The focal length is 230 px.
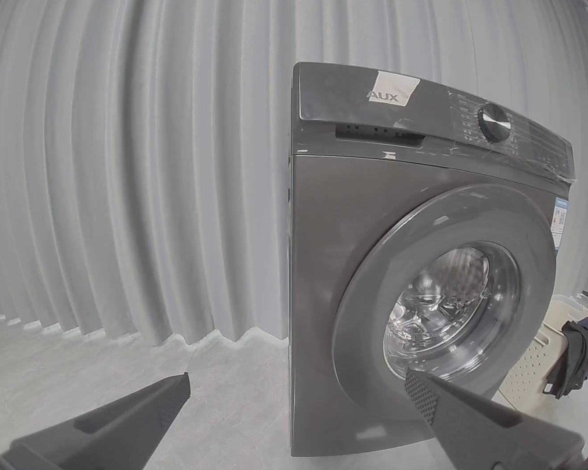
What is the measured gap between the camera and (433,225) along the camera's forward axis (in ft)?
0.896

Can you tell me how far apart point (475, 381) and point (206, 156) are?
98.1cm

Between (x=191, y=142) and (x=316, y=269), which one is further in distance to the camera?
(x=191, y=142)

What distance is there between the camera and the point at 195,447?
1.480 feet

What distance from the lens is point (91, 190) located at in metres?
0.738

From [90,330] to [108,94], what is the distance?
41.46 inches

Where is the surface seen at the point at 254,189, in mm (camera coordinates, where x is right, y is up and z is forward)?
(-138, 161, 797)

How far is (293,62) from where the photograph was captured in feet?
2.359

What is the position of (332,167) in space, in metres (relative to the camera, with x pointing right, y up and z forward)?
(0.047, 0.085, 0.283)

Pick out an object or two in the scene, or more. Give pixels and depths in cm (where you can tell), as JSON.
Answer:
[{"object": "machine", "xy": [416, 275]}, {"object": "white pleated curtain", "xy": [132, 142], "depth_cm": 72.3}]

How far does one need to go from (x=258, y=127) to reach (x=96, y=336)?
1206 mm

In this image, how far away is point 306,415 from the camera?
0.387 metres

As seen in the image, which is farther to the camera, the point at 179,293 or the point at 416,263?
the point at 179,293

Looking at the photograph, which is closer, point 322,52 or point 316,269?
point 316,269

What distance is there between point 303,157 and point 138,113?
0.803m

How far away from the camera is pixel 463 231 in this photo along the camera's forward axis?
0.284 m

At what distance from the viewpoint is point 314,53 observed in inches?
27.24

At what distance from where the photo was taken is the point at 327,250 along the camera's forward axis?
0.309m
